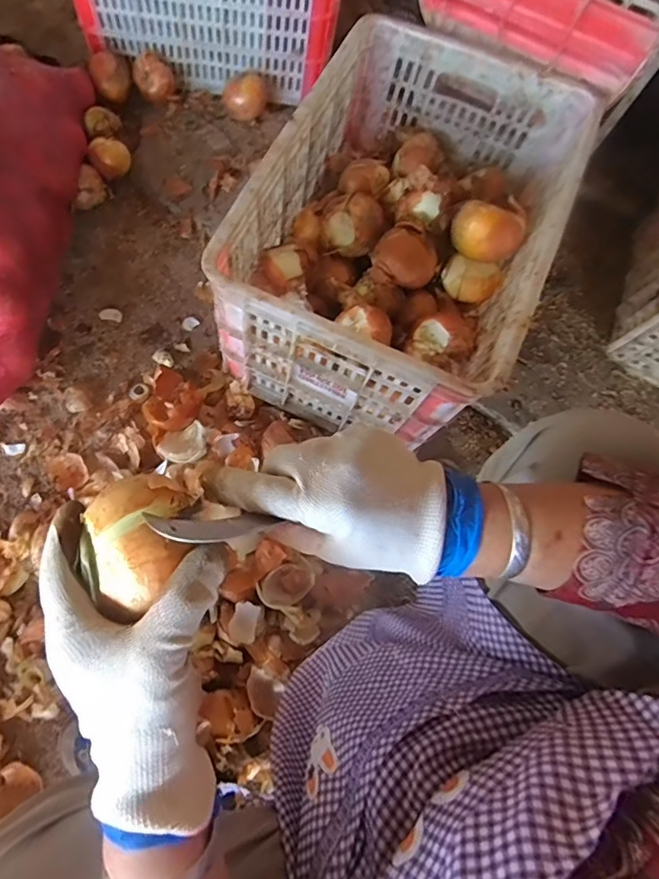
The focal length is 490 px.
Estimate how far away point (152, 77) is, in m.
0.96
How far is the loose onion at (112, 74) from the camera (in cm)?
97.7
